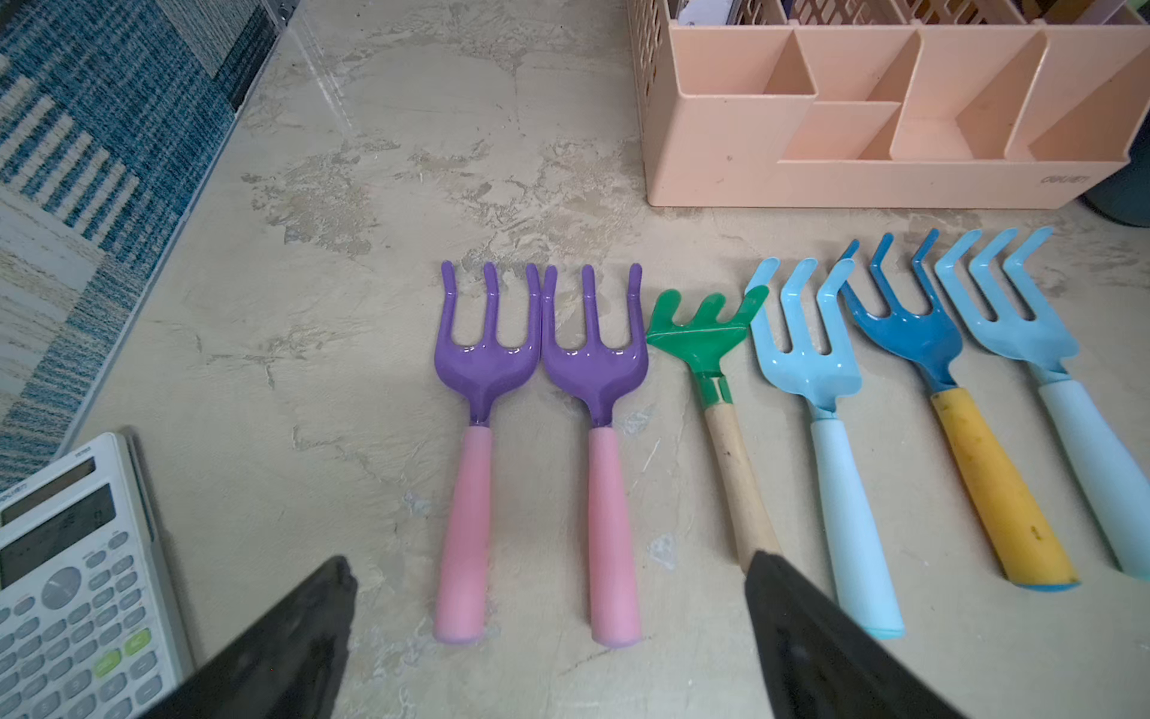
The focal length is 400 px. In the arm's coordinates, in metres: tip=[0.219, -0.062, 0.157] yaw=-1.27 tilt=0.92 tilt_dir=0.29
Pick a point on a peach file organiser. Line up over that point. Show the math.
Peach file organiser: pixel (864, 103)
Spot straight below the gripper: (555, 566)
Error right in the image: about 0.210 m
Error up in the image: about 0.264 m
Image right, in the arm's axes = (cos(yaw), sin(yaw)) = (cos(-1.27), sin(-1.27)) = (0.296, -0.955)
Image up, in the arm's axes = (-sin(yaw), cos(yaw)) = (0.955, 0.296)
Move = error right * image right + error up * image up = 0.210 * (0.296, -0.955) + 0.264 * (0.955, 0.296) = (0.314, -0.122) m
Target = tip + move = (0.219, -0.062) + (0.314, -0.122) = (0.533, -0.184) m
Length of the move = sqrt(0.314^2 + (-0.122)^2) = 0.337 m
Lined up before the move (within 0.02 m)? 0.337 >= 0.02, so no
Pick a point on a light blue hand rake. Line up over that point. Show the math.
Light blue hand rake: pixel (824, 378)
Spot straight below the gripper: (555, 566)
Error right in the image: about 0.177 m
Error up in the image: about 0.103 m
Image right, in the arm's axes = (cos(yaw), sin(yaw)) = (cos(-1.27), sin(-1.27)) = (0.296, -0.955)
Image up, in the arm's axes = (-sin(yaw), cos(yaw)) = (0.955, 0.296)
Move = error right * image right + error up * image up = 0.177 * (0.296, -0.955) + 0.103 * (0.955, 0.296) = (0.151, -0.139) m
Target = tip + move = (0.219, -0.062) + (0.151, -0.139) = (0.370, -0.201) m
Length of the move = sqrt(0.151^2 + (-0.139)^2) = 0.205 m
Lined up before the move (within 0.02 m)? 0.205 >= 0.02, so no
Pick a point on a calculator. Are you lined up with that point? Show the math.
Calculator: pixel (93, 642)
Spot straight below the gripper: (555, 566)
Error right in the image: about -0.232 m
Error up in the image: about -0.032 m
Image right, in the arm's axes = (cos(yaw), sin(yaw)) = (cos(-1.27), sin(-1.27)) = (0.296, -0.955)
Image up, in the arm's axes = (-sin(yaw), cos(yaw)) = (0.955, 0.296)
Move = error right * image right + error up * image up = -0.232 * (0.296, -0.955) + (-0.032) * (0.955, 0.296) = (-0.099, 0.212) m
Target = tip + move = (0.219, -0.062) + (-0.099, 0.212) = (0.120, 0.150) m
Length of the move = sqrt((-0.099)^2 + 0.212^2) = 0.234 m
Lined up (within 0.02 m)? 0.234 >= 0.02, so no
